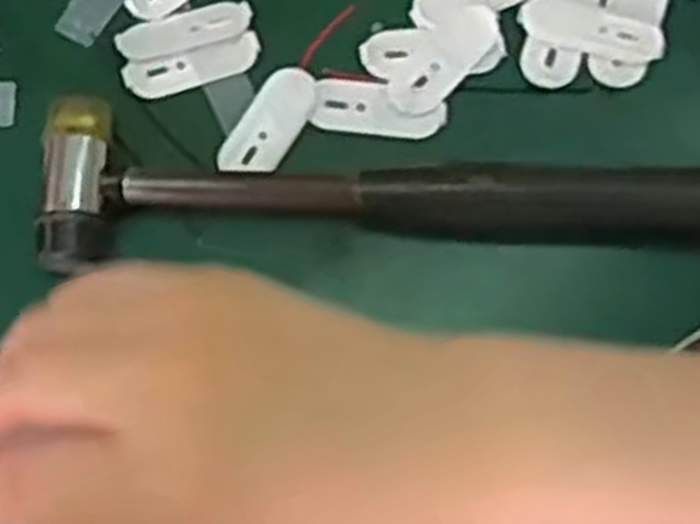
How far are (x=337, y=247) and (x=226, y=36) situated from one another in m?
0.09

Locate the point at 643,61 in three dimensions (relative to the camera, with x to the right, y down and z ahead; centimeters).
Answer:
(10.3, -7.3, 40.7)

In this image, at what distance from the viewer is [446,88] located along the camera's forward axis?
0.40 metres

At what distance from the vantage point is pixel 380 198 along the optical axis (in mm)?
372

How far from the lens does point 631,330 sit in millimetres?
383

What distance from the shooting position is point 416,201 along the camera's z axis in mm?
373

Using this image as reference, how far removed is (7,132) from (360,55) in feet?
0.43

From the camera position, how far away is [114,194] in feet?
1.20

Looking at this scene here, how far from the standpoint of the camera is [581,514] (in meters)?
0.29

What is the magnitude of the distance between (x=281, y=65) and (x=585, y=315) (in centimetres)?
13.6

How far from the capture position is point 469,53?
0.40m

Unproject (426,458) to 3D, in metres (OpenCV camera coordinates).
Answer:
(0.018, 0.048, 0.283)

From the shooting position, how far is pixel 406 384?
0.28 m

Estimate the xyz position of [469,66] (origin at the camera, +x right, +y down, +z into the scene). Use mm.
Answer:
(42, -71, 401)

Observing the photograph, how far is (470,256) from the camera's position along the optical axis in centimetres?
38.5
